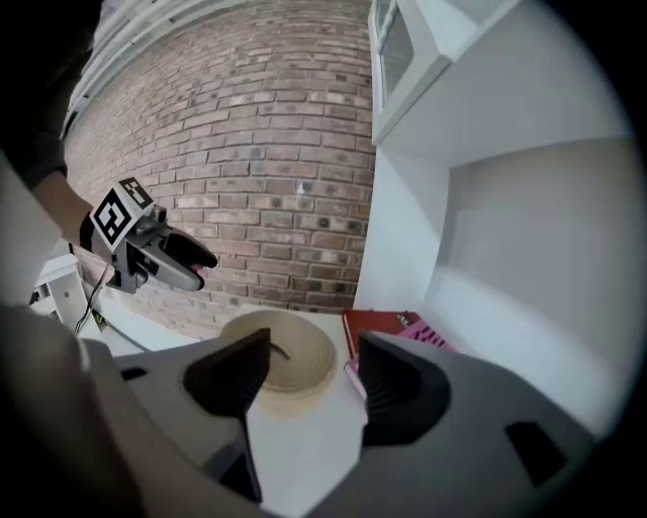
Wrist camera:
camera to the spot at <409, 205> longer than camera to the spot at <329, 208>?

no

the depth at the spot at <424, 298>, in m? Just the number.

0.446

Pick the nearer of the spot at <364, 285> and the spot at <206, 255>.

spot at <206, 255>

